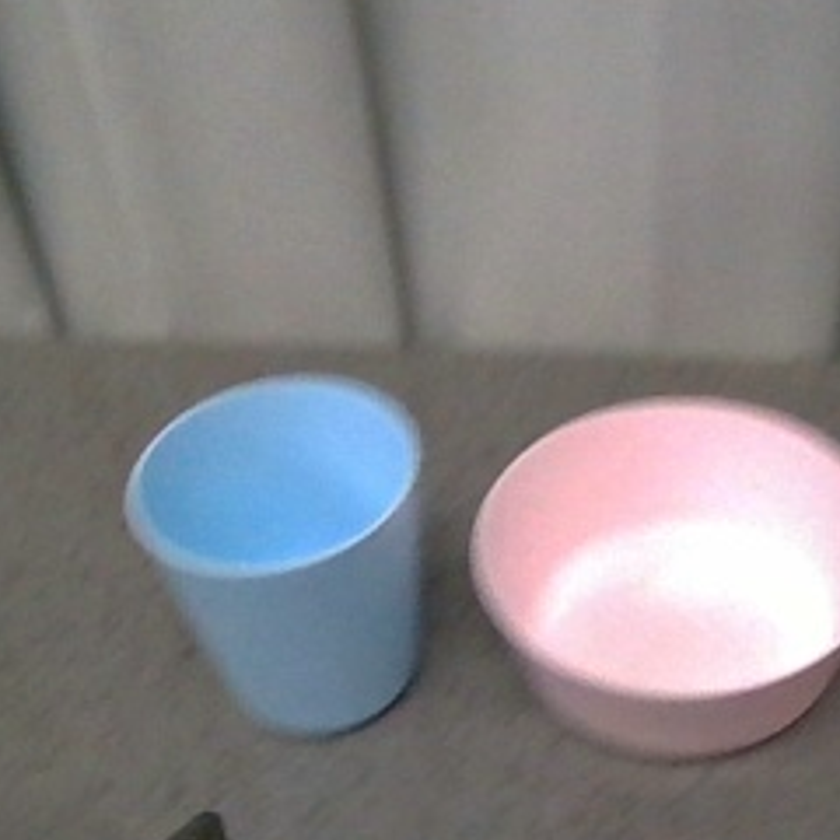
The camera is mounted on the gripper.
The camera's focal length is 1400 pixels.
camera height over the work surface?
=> about 0.326 metres
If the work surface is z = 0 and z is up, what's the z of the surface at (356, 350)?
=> about 0.000 metres
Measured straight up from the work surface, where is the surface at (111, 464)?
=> about 0.000 metres
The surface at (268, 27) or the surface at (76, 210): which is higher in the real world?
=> the surface at (268, 27)
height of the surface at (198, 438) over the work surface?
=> about 0.080 metres
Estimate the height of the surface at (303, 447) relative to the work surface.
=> about 0.069 metres
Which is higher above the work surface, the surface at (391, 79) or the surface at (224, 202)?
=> the surface at (391, 79)
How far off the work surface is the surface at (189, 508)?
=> about 0.068 metres
